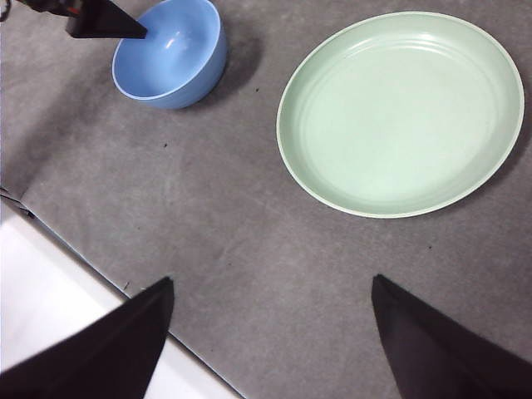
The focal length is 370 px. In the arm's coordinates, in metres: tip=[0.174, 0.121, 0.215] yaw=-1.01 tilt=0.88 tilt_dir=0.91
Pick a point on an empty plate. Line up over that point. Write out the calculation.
Empty plate: at (399, 112)
Going straight down, the gripper lands at: (369, 339)
Error right in the picture ≈ 0.049 m
Error up in the picture ≈ 0.192 m
Picture right, in the arm's axes = (cos(yaw), sin(yaw)) = (cos(-1.01), sin(-1.01)) = (0.532, -0.847)
Picture up, in the arm's axes = (-sin(yaw), cos(yaw)) = (0.847, 0.532)
Move = error right * picture right + error up * picture up = 0.049 * (0.532, -0.847) + 0.192 * (0.847, 0.532) = (0.189, 0.061) m
Target = tip + move = (0.174, 0.121) + (0.189, 0.061) = (0.363, 0.182) m
Distance to move = sqrt(0.189^2 + 0.061^2) = 0.199 m
Lined up before moving (within 0.02 m)? 0.199 >= 0.02, so no
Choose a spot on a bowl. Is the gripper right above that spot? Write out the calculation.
Bowl: at (170, 54)
Going straight down, the gripper lands at: (369, 339)
Error right in the picture ≈ -0.203 m
Error up in the picture ≈ 0.334 m
Picture right, in the arm's axes = (cos(yaw), sin(yaw)) = (cos(-1.01), sin(-1.01)) = (0.532, -0.847)
Picture up, in the arm's axes = (-sin(yaw), cos(yaw)) = (0.847, 0.532)
Move = error right * picture right + error up * picture up = -0.203 * (0.532, -0.847) + 0.334 * (0.847, 0.532) = (0.175, 0.350) m
Target = tip + move = (0.174, 0.121) + (0.175, 0.350) = (0.349, 0.471) m
Distance to move = sqrt(0.175^2 + 0.350^2) = 0.391 m
Lined up (within 0.02 m)? 0.391 >= 0.02, so no
